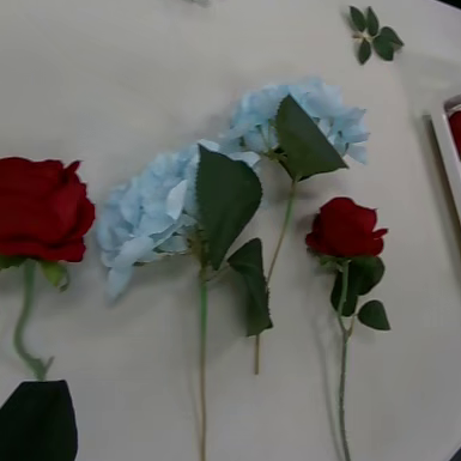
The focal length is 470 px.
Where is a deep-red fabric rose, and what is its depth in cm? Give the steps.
Position in the image: (42, 211)
Endpoints: (47, 161), (47, 260)
Size in pixels = 260 - 161 = 99 px
Physical size: about 6.5 cm
Depth = focal length * physical size / size in pixels = 470 * 6.5 / 99 = 30.9 cm
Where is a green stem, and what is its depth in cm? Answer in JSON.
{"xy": [38, 368], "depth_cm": 32.1}
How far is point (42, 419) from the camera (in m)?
0.087
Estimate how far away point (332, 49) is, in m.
0.664
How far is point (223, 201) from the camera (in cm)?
36.0
